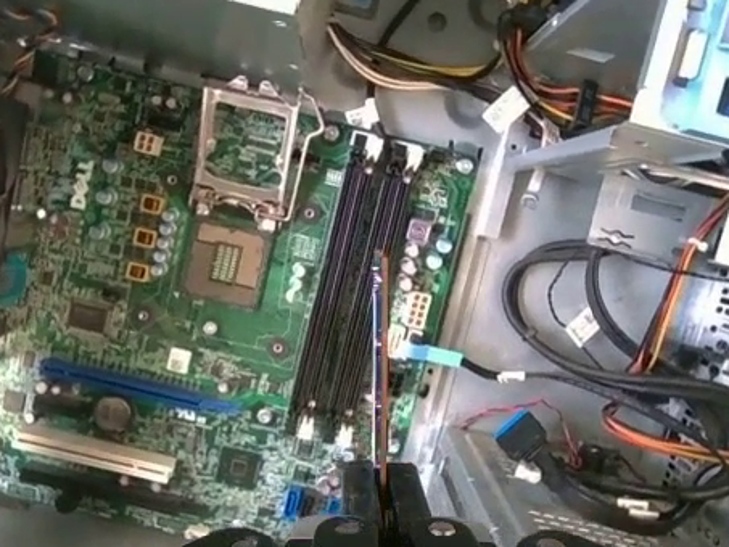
Estimate the distance from the camera to the point at column 507, row 180. Answer in a sentence.
The point at column 507, row 180 sits about 34.6 cm away.
the depth at the point at column 488, row 403? Answer in a sentence.
I'd estimate 36.9 cm.
How far is the point at column 581, row 227 from where the picture was taken? Tell me briefly.
35.7 cm, roughly.
